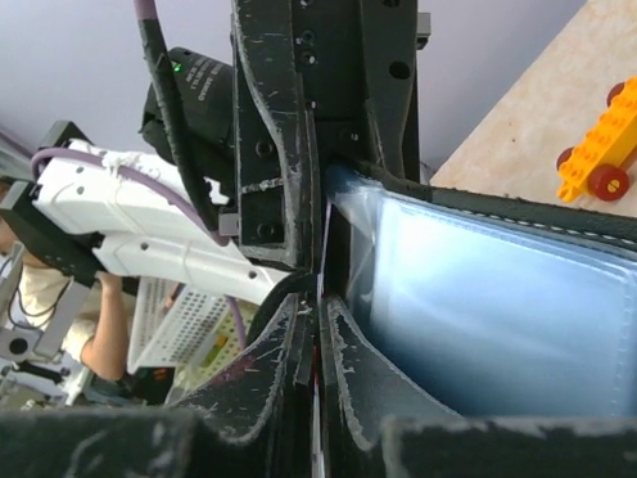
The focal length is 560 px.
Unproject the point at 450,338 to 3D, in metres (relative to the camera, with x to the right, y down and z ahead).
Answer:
(0.027, 0.020, 0.112)

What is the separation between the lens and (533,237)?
3.88 inches

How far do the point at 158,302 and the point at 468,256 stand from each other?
41.66 inches

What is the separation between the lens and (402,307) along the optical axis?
0.12 metres

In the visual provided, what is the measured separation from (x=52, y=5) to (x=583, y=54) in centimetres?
58.7

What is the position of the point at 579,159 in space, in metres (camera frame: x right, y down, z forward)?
(0.208, -0.063, 0.435)

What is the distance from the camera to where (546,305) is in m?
0.10

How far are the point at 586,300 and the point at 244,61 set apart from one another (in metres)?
0.14

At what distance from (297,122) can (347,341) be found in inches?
3.34

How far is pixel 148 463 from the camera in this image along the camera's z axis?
0.03 meters

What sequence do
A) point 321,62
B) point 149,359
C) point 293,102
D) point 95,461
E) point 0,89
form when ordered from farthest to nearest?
1. point 149,359
2. point 0,89
3. point 321,62
4. point 293,102
5. point 95,461

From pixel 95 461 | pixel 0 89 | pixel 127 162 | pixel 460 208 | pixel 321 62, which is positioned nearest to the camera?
pixel 95 461

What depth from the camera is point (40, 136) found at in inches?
28.97

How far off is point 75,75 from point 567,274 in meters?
0.72

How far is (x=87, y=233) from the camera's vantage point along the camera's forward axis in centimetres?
46.2

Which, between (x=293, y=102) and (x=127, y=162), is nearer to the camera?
(x=293, y=102)

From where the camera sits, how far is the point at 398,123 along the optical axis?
0.17m

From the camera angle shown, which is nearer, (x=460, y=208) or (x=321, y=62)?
(x=460, y=208)

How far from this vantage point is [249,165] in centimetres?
20.8

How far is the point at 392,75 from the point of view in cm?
19.4

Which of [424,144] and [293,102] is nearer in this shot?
[293,102]

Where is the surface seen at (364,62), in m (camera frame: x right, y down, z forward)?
(0.016, -0.062, 0.192)

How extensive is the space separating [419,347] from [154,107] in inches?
8.73
